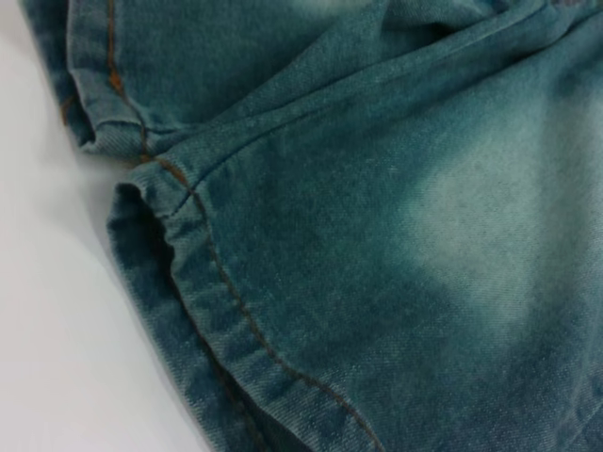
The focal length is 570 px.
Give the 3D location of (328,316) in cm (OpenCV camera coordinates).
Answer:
(1.2, 3.1, 20.0)

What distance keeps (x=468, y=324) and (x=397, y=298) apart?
0.033m

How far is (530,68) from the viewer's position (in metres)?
0.273

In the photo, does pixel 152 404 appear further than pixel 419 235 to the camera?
No

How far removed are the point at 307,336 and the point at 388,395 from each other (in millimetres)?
35

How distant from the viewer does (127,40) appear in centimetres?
20.3

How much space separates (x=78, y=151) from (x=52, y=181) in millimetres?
14

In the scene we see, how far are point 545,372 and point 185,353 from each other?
143 millimetres

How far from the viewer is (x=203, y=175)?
0.187 meters

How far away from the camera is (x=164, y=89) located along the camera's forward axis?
0.674 feet

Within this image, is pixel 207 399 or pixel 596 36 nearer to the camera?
pixel 207 399

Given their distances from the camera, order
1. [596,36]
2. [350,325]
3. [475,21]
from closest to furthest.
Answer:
1. [350,325]
2. [475,21]
3. [596,36]

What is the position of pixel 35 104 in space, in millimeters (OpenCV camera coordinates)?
(-84, -40, 188)

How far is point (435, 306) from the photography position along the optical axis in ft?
0.725

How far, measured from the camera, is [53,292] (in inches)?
6.70

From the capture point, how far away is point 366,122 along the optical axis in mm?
231

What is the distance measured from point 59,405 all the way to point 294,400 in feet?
0.227

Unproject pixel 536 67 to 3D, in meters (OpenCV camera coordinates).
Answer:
(0.115, -0.077, 0.276)

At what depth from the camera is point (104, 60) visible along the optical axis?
0.649 feet

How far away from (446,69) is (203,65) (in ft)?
0.352

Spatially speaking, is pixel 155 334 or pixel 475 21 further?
pixel 475 21

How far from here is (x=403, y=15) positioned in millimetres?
241

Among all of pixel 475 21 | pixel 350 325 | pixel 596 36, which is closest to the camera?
pixel 350 325
